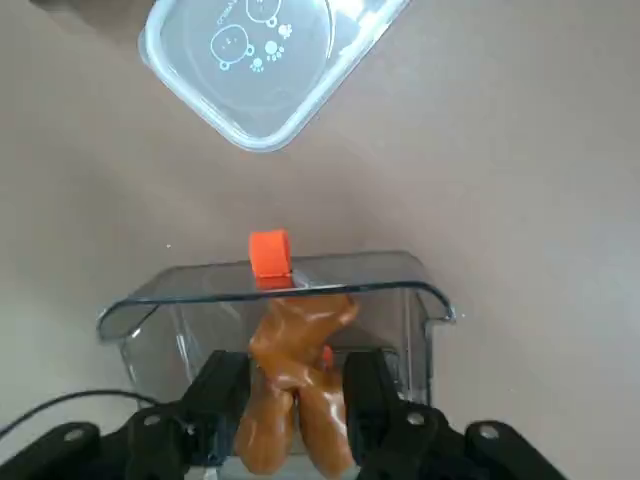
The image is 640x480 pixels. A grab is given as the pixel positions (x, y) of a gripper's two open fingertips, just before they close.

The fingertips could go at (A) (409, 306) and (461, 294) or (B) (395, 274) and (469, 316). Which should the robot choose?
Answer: A

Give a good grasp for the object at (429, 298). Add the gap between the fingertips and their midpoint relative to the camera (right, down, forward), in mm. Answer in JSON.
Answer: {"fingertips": [[404, 317], [458, 288]], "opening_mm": 43, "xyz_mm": [78, 42, 278]}

